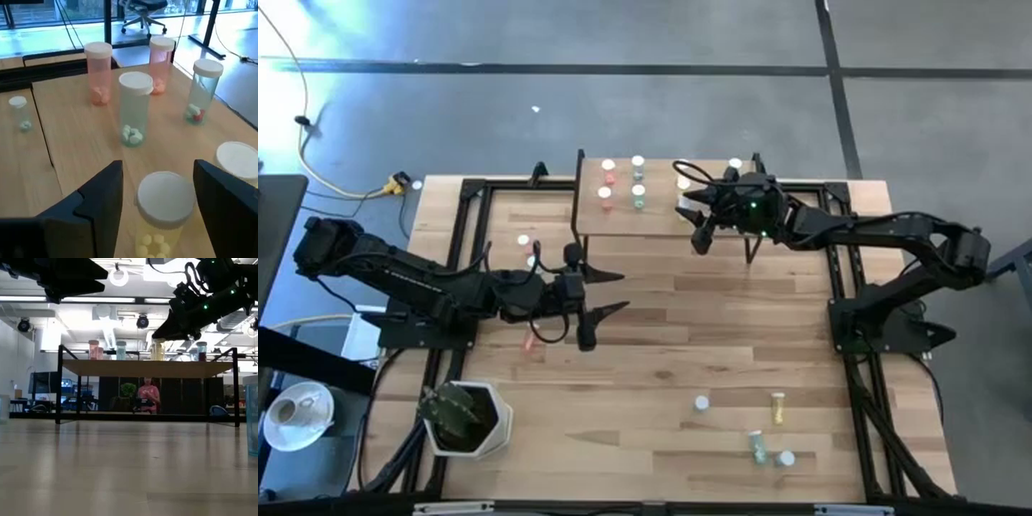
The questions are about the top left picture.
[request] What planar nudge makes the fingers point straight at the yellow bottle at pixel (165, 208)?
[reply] right: 0.000 metres and down: 0.009 metres
